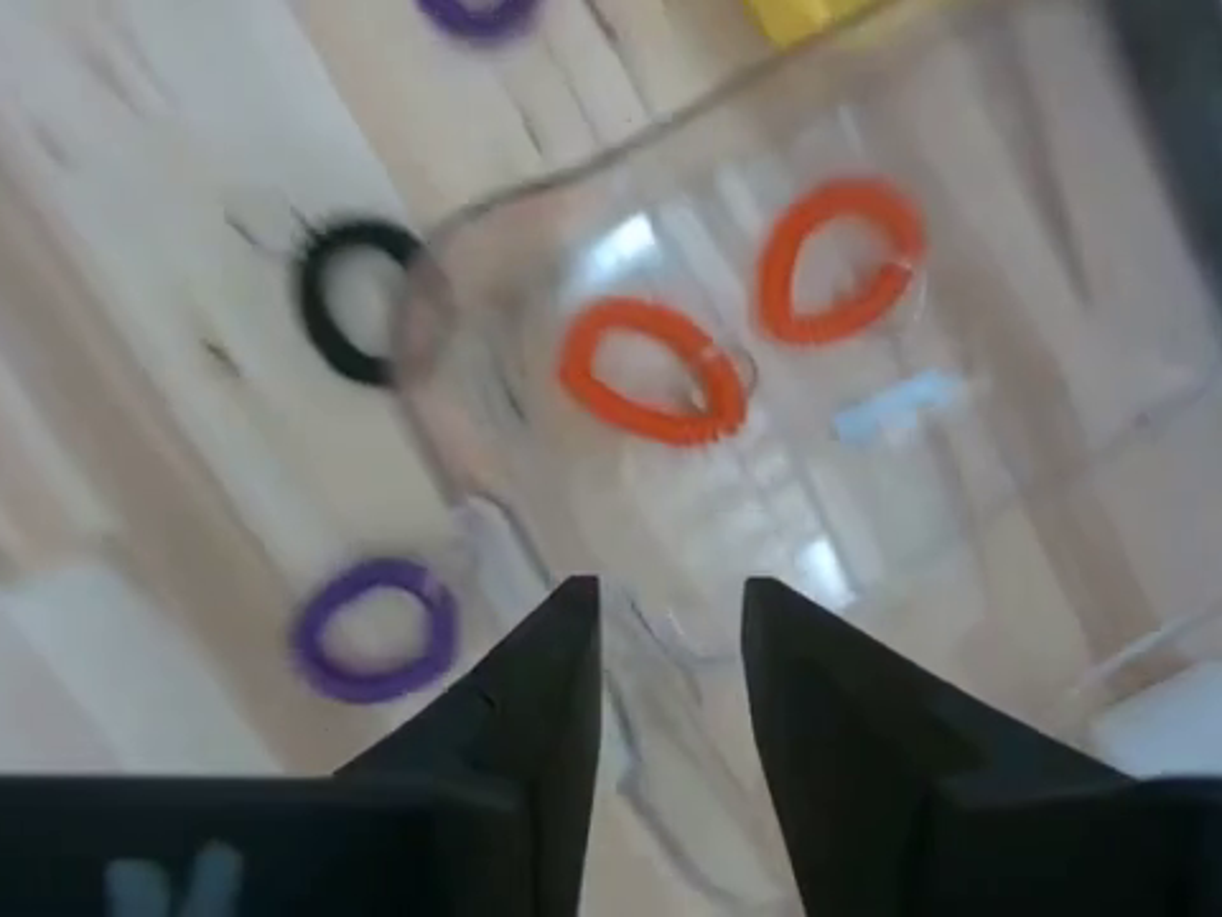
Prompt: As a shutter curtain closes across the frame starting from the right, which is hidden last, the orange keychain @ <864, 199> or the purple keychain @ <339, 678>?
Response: The purple keychain.

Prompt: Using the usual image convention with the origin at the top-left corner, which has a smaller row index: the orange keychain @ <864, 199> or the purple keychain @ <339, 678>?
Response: The orange keychain.

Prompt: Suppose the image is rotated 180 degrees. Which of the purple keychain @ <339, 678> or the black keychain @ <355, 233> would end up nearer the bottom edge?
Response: The black keychain.

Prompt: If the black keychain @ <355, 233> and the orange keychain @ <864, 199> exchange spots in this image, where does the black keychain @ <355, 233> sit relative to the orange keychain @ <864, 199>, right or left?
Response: Right.

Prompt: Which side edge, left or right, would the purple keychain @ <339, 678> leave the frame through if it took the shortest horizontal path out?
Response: Left.

